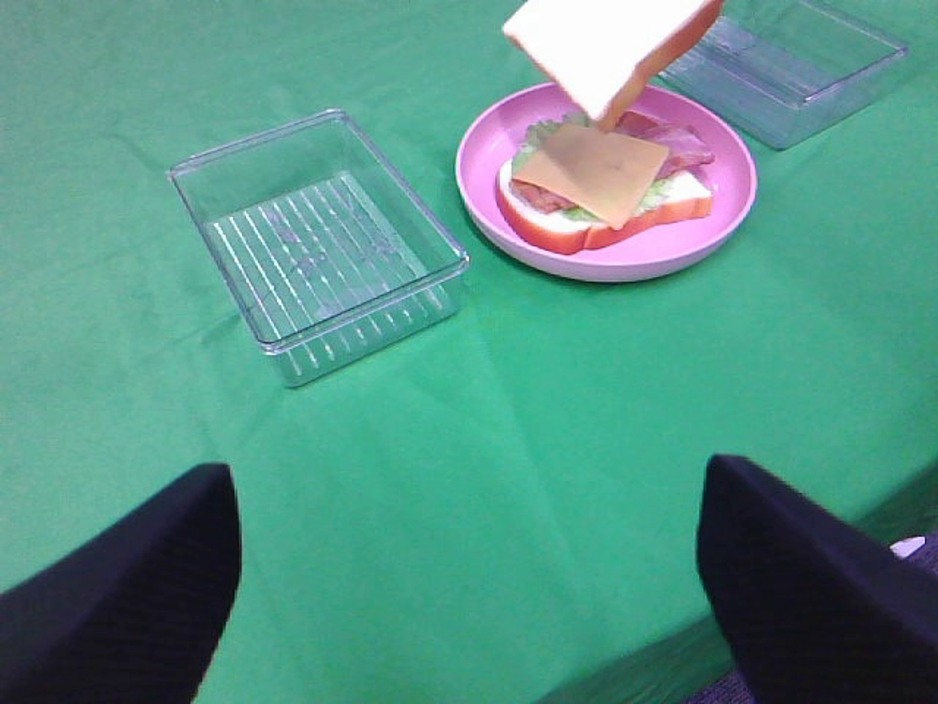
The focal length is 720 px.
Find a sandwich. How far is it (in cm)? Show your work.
Pixel: (578, 189)
Opposite edges: (496, 203), (710, 149)
Size in pixels = √((710 - 496)² + (203 - 149)²) = 221 px
Actual size ≈ 16.0 cm
Depth = focal length · actual size / size in pixels = 720 · 16.0 / 221 = 52.1 cm
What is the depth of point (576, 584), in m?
0.356
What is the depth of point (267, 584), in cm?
35.9
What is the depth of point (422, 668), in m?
0.333
